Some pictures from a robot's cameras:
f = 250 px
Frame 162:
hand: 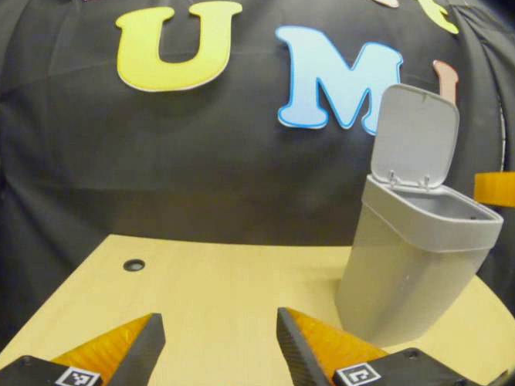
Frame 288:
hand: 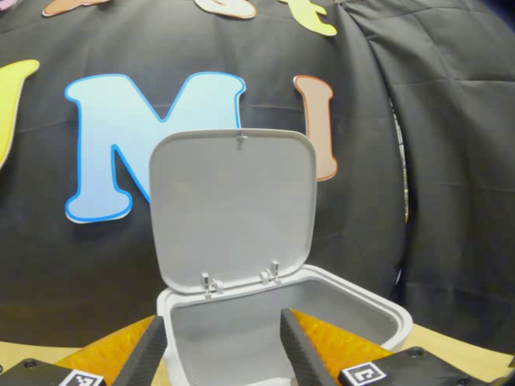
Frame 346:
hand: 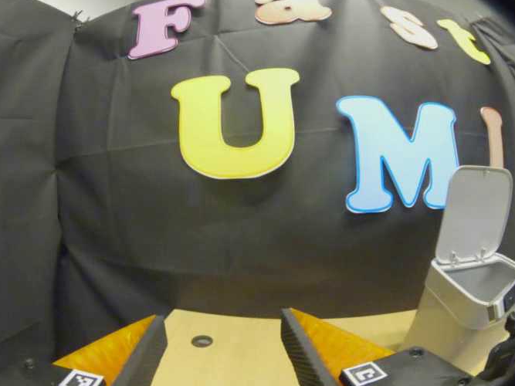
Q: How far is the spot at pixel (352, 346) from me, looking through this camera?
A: 8.9 cm.
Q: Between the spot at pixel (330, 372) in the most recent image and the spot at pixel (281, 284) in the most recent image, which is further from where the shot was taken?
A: The spot at pixel (281, 284) in the most recent image.
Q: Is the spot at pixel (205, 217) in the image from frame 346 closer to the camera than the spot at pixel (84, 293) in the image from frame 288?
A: Nope.
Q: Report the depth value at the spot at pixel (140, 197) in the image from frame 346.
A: 64.4 cm.
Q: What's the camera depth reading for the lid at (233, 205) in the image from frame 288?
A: 27.9 cm.
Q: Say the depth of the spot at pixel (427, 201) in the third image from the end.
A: 43.2 cm.
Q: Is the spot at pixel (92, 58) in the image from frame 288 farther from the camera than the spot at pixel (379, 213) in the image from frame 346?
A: Nope.
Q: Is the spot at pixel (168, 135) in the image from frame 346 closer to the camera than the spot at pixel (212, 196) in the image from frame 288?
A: Nope.
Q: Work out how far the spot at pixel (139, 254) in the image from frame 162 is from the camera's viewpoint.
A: 58.3 cm.
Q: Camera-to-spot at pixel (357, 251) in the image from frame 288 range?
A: 69.0 cm.
